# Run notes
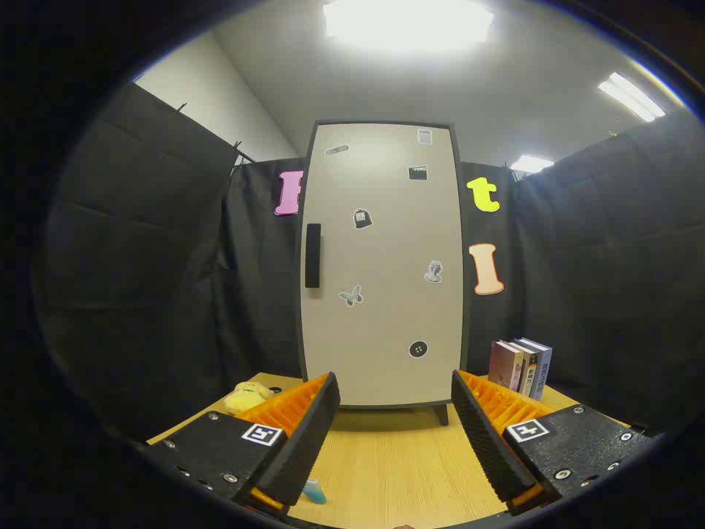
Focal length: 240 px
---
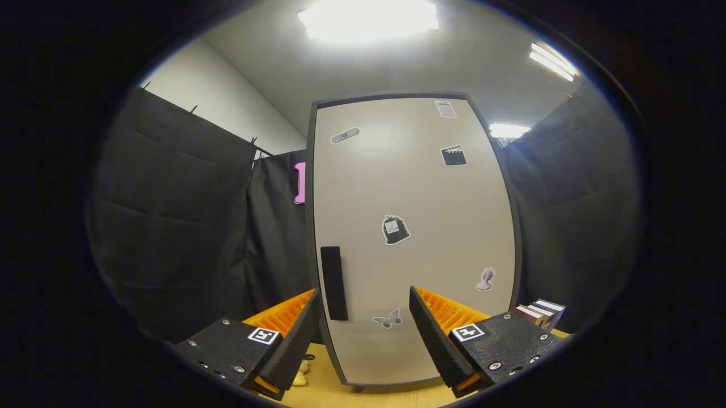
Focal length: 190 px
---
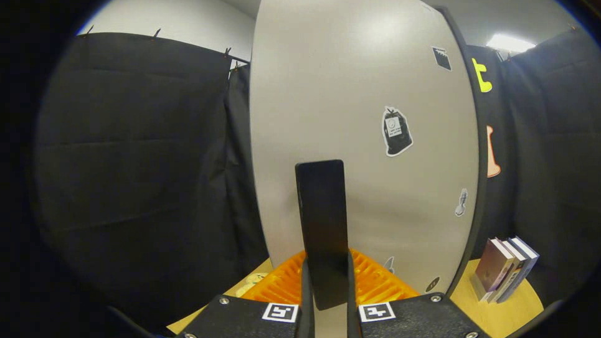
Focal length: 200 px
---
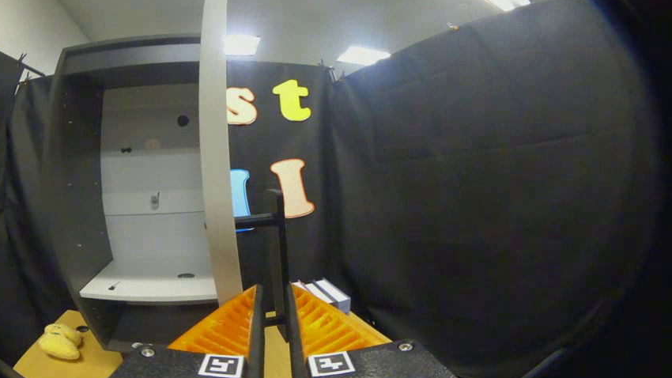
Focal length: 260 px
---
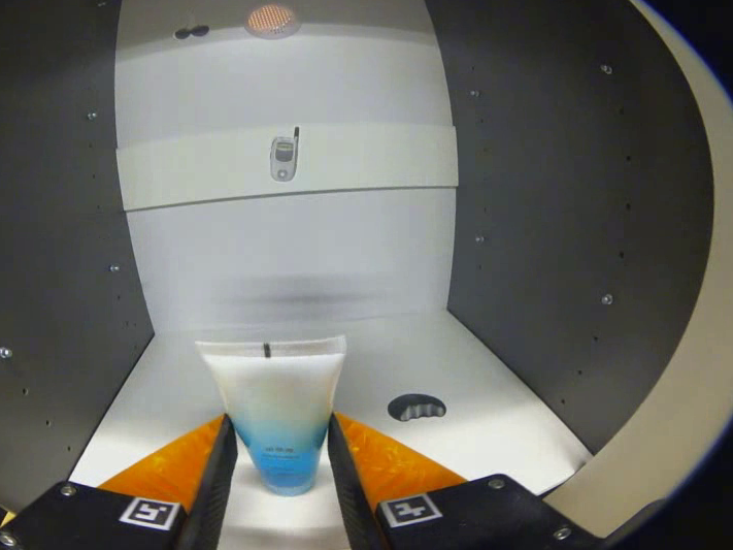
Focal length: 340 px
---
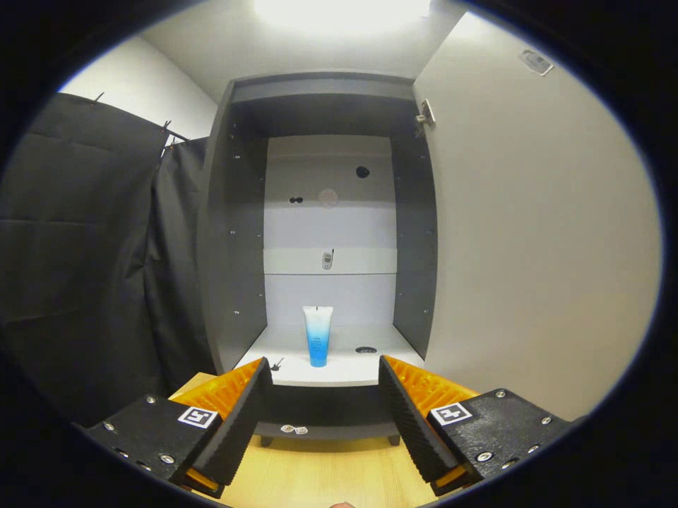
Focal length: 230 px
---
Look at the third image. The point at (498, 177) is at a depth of 0.66 meters.
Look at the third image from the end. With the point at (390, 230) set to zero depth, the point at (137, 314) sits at -0.59 meters.
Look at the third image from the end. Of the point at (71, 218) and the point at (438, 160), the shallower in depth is the point at (71, 218).
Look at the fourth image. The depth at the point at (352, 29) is 2.44 meters.
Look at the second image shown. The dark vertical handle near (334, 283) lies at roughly 0.25 meters from the camera.
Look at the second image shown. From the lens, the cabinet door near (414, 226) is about 0.27 meters away.
